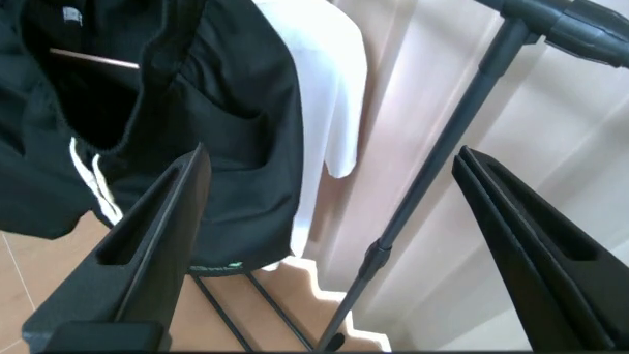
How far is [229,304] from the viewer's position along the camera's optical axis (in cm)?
123.9

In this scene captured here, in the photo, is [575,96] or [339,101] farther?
[339,101]

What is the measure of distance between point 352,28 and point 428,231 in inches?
19.06

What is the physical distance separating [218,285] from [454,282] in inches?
33.22

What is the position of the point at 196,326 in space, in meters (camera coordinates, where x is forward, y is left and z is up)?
(1.168, 0.418, -0.526)

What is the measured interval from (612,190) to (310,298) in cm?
104.6

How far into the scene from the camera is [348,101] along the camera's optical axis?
27.17 inches

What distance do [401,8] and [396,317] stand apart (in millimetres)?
949

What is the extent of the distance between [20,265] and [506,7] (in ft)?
5.006

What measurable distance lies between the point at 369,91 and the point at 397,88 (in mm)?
70

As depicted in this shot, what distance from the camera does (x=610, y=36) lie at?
0.243 metres

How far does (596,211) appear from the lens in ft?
1.780

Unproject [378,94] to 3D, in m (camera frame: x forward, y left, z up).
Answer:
(0.713, -0.134, 0.176)

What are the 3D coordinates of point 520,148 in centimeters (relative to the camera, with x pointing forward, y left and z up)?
(57.8, -35.5, 4.9)

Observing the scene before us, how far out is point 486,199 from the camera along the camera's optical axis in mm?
116

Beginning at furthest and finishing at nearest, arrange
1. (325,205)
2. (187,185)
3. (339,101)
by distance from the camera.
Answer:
(325,205) > (339,101) > (187,185)

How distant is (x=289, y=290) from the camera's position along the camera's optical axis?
1329 mm

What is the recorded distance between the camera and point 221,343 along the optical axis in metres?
1.152

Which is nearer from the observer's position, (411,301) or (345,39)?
(345,39)

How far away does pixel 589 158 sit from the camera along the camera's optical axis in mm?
521

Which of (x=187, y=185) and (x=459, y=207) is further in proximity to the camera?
(x=459, y=207)

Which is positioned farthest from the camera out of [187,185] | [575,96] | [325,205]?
[325,205]

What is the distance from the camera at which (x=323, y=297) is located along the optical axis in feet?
4.396
